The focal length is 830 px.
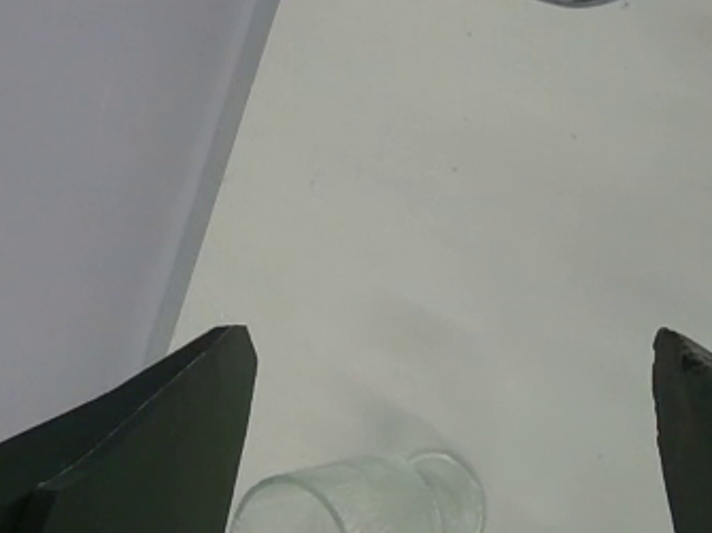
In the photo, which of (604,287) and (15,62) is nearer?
(604,287)

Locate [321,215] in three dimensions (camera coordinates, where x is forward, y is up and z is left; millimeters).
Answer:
(482, 29, 19)

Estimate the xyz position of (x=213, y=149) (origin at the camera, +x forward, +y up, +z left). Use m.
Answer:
(0.557, 0.077, 0.092)

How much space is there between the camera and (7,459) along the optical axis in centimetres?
9.4

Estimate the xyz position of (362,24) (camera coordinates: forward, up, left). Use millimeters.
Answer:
(470, 137, -4)

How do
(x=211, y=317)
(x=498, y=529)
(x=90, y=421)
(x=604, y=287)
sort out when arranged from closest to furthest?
1. (x=90, y=421)
2. (x=604, y=287)
3. (x=498, y=529)
4. (x=211, y=317)

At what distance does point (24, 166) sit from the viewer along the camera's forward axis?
1.575ft

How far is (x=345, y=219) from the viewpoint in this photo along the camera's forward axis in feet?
1.544

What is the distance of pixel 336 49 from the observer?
0.481 meters

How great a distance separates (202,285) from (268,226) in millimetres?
66

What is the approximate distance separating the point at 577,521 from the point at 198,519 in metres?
0.294

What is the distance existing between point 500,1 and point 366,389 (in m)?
0.217

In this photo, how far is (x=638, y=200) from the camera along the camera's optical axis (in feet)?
1.200

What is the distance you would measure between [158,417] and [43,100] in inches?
16.00

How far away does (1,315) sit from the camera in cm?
50.5

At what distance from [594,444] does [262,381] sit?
0.688ft

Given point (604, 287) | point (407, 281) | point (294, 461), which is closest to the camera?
point (604, 287)

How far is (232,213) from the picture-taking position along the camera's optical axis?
0.527 metres

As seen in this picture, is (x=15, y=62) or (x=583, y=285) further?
(x=15, y=62)

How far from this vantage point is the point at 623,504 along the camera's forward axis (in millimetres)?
364

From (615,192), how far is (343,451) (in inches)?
8.13

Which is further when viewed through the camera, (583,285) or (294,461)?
(294,461)

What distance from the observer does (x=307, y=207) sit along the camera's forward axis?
48.9cm
